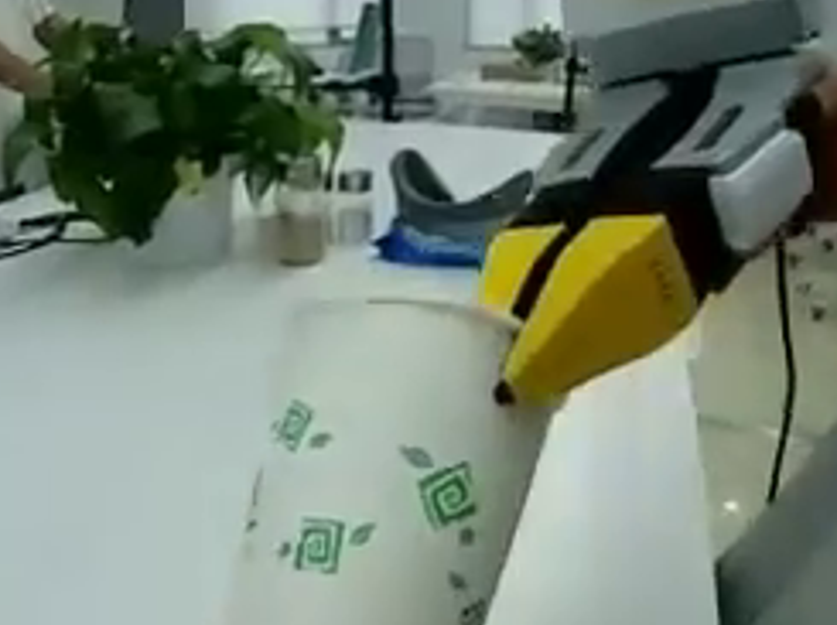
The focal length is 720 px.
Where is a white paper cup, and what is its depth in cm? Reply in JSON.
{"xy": [391, 496], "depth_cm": 13.8}
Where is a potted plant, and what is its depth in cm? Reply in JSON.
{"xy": [145, 124], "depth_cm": 64.2}
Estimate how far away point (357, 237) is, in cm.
88.1
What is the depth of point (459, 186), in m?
1.216
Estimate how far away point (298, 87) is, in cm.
74.6
